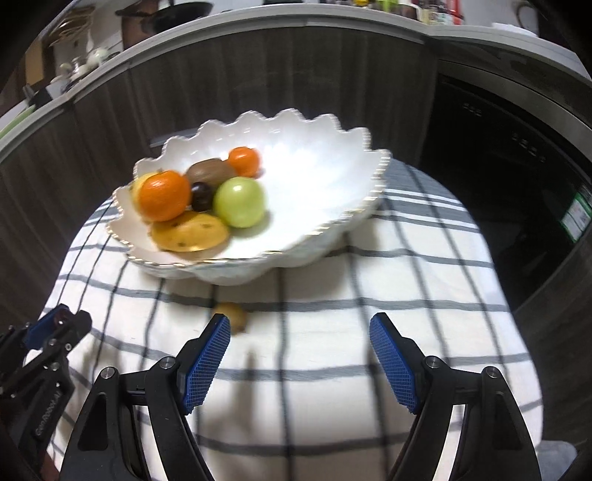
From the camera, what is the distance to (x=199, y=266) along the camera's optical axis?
113 mm

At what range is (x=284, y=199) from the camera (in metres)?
0.254

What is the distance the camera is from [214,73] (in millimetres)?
496

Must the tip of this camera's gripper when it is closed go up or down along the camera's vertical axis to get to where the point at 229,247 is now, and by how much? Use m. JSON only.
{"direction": "up", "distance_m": 0.043}

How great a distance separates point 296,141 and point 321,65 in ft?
1.475

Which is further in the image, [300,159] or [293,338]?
[300,159]

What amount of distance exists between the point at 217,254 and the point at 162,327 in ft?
0.272

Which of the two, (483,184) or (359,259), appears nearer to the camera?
(359,259)

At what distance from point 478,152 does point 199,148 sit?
1.921 ft

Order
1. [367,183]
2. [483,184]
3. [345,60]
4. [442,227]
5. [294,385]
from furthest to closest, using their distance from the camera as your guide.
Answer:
1. [345,60]
2. [483,184]
3. [442,227]
4. [367,183]
5. [294,385]

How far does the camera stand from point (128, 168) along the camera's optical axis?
71.9 cm

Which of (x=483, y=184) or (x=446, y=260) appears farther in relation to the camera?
(x=483, y=184)

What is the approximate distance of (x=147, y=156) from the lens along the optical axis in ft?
2.276

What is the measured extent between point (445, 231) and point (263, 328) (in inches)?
8.66

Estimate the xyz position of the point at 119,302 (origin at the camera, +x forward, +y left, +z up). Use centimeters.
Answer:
(17.2, 18.0, -4.8)

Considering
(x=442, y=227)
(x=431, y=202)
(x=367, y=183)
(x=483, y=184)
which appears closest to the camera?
(x=367, y=183)

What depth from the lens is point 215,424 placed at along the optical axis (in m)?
0.114

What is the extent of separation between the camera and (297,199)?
25.3cm

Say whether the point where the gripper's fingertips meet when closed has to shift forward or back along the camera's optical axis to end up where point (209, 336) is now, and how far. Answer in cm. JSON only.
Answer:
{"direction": "back", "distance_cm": 3.8}

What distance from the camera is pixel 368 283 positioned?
184 millimetres

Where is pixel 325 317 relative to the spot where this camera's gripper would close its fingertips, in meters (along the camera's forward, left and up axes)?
(0.039, -0.019, -0.011)

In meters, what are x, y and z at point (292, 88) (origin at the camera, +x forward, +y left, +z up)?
(0.558, 0.021, 0.500)

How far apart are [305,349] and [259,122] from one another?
30.6cm

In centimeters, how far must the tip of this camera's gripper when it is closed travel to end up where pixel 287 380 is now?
5.1

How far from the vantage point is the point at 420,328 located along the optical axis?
15.5 cm

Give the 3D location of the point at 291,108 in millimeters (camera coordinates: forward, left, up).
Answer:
(609, 26, 457)

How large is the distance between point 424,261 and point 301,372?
151 millimetres
